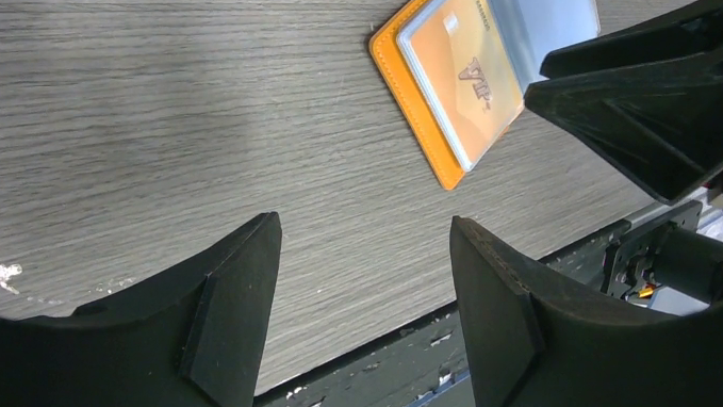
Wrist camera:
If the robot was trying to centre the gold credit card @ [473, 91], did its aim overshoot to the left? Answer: yes
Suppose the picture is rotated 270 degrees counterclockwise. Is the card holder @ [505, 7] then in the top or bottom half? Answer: bottom
